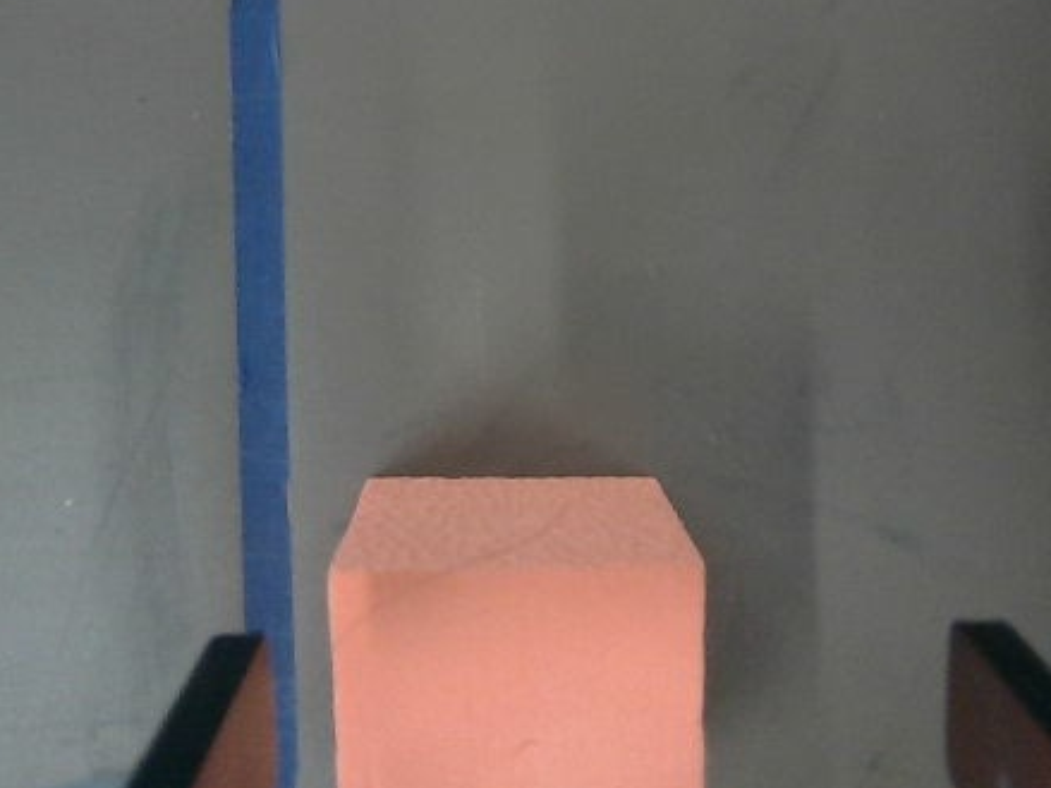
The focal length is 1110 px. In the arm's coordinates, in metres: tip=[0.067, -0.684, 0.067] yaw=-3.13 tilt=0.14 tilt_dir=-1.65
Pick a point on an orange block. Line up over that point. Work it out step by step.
Orange block: at (518, 621)
Where the gripper would land: (596, 628)
Gap right in the picture ≈ -0.012 m
Gap up in the picture ≈ 0.001 m
Picture right, in the arm's axes = (cos(yaw), sin(yaw)) = (cos(-3.13), sin(-3.13)) = (-1.000, -0.012)
Picture up, in the arm's axes = (-sin(yaw), cos(yaw)) = (0.012, -1.000)
Move = gap right × picture right + gap up × picture up = -0.012 × (-1.000, -0.012) + 0.001 × (0.012, -1.000) = (0.012, -0.001) m
Goal = tip + move = (0.067, -0.684) + (0.012, -0.001) = (0.079, -0.685) m
Length of the move = √(0.012² + (-0.001)²) = 0.012 m
Lined up to begin with (within 0.02 m)? 0.012 < 0.02, so yes
